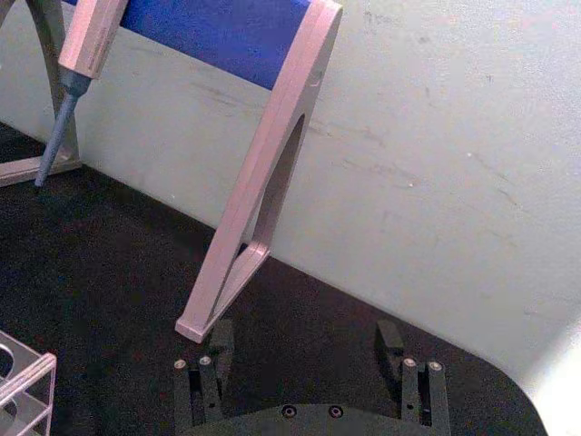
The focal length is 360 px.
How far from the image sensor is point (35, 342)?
25.1cm

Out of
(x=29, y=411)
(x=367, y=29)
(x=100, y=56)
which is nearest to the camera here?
(x=29, y=411)

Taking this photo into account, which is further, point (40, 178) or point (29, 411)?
point (40, 178)

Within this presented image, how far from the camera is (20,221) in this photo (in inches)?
13.69

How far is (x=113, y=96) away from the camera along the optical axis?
445mm

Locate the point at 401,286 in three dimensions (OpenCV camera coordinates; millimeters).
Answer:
(134, 81, 424)

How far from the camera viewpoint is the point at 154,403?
24.4 cm

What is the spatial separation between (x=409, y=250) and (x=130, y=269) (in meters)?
0.298

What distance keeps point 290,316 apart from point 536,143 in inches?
11.52

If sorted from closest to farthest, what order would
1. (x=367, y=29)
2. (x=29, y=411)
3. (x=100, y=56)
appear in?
1. (x=29, y=411)
2. (x=100, y=56)
3. (x=367, y=29)

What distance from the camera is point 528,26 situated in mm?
310

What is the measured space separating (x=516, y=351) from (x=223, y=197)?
1.294 feet

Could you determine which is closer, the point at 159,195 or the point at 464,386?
the point at 464,386

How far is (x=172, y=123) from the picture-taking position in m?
0.436

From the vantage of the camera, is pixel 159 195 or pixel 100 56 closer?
pixel 100 56

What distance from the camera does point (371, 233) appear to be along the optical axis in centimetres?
41.2

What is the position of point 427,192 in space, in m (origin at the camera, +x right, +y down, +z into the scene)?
(0.148, -0.028, 0.380)

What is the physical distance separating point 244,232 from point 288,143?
92 mm

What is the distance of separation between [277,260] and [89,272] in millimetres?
209

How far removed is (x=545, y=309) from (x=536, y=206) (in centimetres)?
12.1

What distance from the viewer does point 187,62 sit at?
1.329 ft

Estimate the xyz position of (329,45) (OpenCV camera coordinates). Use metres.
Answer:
(0.030, -0.127, 0.263)

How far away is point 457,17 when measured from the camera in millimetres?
321
